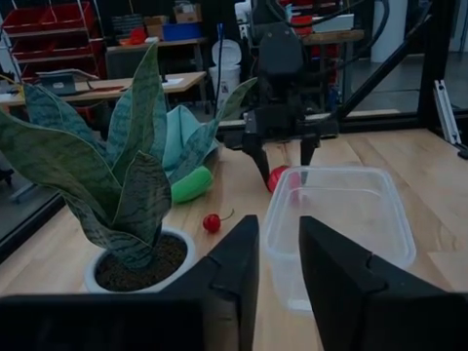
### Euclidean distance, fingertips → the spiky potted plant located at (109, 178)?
roughly 139 millimetres

